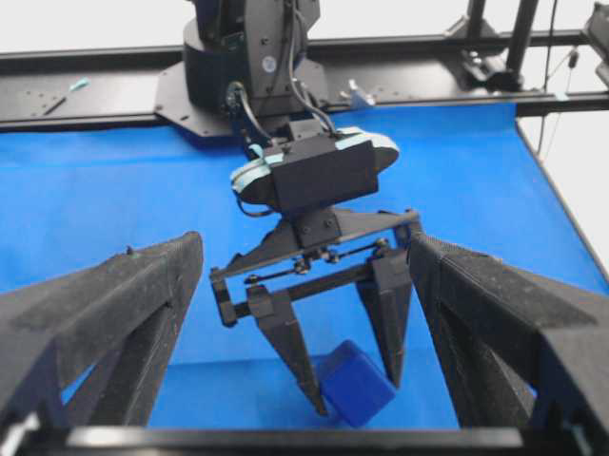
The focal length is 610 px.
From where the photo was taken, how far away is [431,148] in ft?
2.199

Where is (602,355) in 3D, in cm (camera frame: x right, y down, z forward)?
(4.5, 1.9, 8.8)

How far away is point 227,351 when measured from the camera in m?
0.484

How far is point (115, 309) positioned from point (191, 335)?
0.395 meters

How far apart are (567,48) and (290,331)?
26.40 inches

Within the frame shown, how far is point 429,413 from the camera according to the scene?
0.443 metres

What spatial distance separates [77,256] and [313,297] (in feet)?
0.727

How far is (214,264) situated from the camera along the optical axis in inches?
21.58

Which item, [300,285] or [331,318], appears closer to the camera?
[300,285]

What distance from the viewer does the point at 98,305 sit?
10.5cm

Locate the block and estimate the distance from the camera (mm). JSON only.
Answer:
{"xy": [357, 383], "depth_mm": 406}

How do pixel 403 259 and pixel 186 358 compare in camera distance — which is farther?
pixel 186 358

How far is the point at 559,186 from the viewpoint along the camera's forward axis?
62.3cm

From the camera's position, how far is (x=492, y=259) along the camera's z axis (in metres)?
0.132

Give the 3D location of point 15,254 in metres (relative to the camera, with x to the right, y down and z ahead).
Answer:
(-0.258, 0.028, 0.559)

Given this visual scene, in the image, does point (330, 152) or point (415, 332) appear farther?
point (415, 332)

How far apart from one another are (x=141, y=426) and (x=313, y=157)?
0.746ft

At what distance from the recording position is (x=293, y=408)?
447 mm
